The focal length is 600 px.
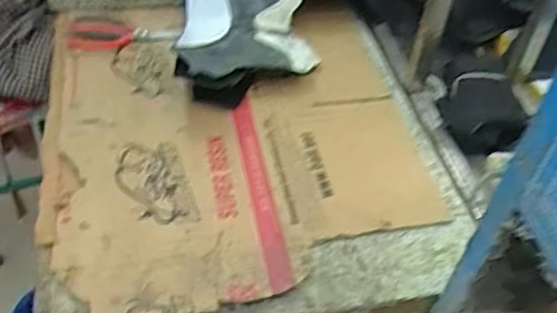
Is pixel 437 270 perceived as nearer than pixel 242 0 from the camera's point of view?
Yes

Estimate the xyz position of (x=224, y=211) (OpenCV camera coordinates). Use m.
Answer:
(-0.064, 0.066, 0.727)

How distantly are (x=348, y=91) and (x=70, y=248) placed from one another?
45.2 centimetres

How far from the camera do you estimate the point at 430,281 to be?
679 millimetres

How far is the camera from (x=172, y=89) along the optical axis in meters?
0.884

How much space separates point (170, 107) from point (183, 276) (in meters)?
0.289

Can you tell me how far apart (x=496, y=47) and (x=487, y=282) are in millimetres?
497

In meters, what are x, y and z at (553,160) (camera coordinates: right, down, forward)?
(0.203, 0.003, 0.445)

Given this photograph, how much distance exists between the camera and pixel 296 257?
685mm

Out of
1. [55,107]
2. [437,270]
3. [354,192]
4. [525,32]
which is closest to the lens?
[437,270]

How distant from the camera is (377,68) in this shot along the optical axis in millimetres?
940

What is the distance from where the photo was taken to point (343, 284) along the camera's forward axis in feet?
2.193

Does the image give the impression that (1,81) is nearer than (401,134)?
No

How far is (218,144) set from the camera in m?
0.812

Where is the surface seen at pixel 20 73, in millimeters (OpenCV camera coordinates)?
(-468, -150, 1114)

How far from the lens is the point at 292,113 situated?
86.2 centimetres

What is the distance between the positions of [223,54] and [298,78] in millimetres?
116

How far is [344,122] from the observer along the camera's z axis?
0.862 meters

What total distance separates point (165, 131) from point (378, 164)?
290mm

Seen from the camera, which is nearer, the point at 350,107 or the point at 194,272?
the point at 194,272

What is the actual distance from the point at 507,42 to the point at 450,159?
28.9 cm

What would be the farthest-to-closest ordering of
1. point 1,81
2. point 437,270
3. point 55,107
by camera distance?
point 1,81
point 55,107
point 437,270

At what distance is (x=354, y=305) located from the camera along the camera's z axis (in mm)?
651
